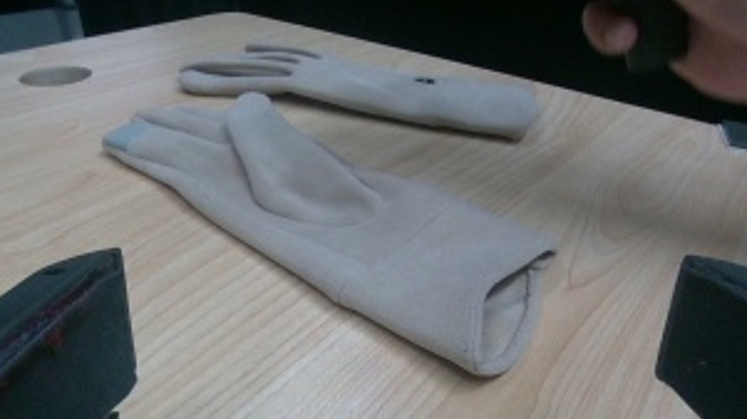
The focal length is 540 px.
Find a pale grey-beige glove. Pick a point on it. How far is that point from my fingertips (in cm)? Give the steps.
Where the fingertips would meet: at (391, 288), depth ≈ 11.4 cm
Pale grey-beige glove: at (467, 105), depth ≈ 34.6 cm
Ahead = object depth - fingertip depth = 34.6 - 11.4 = 23.2 cm
Right of the fingertips ≈ 6.9 cm
Down from the fingertips ≈ -10.3 cm
Total distance = √(ahead² + right² + down²) = √(23.2² + 6.9² + (-10.3)²) = 26.3 cm
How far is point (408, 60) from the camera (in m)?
0.47
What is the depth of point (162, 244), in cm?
22.7
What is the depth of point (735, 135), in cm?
34.2
